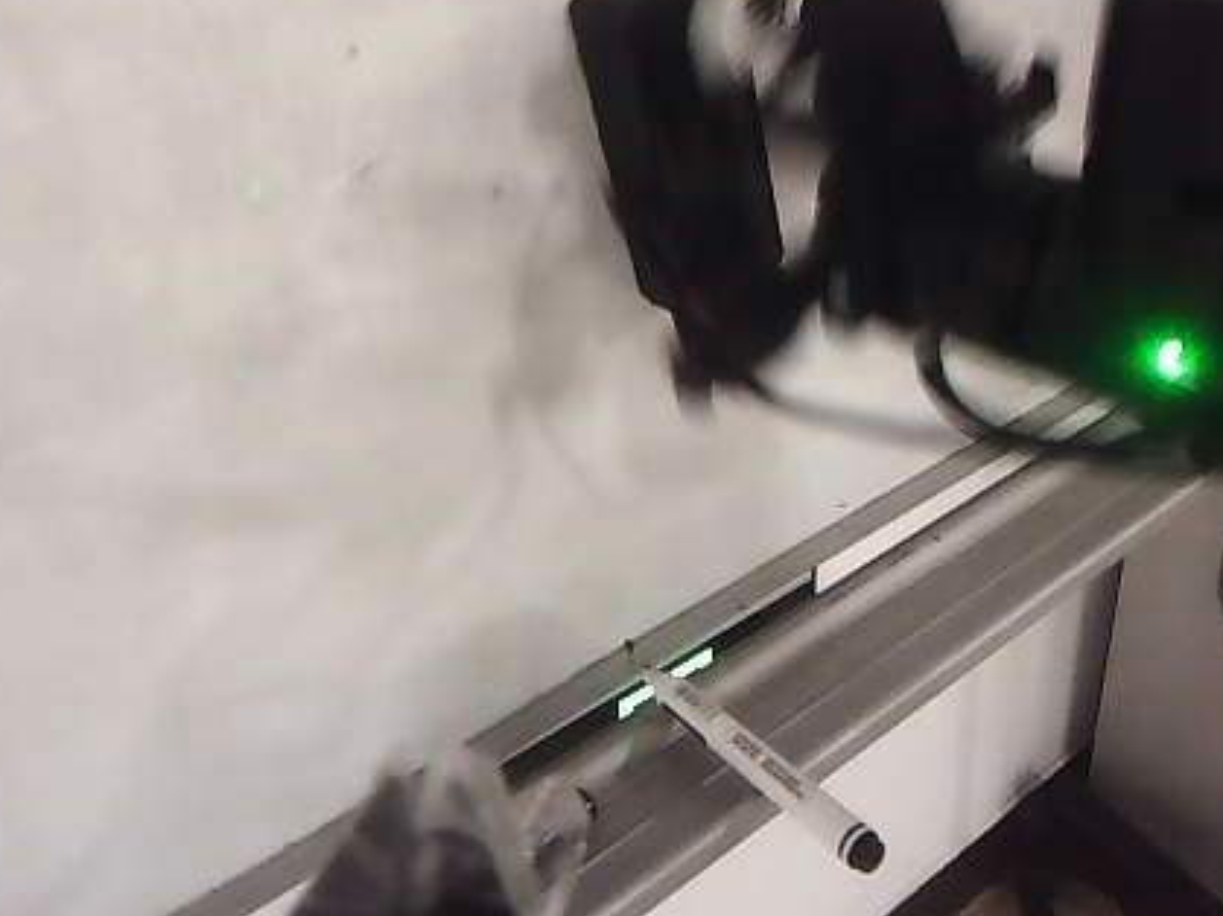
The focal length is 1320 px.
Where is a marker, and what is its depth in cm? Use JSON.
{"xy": [739, 751], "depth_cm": 51.7}
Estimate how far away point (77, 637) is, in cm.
37.7
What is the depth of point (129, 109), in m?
0.326
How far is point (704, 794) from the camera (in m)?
0.517
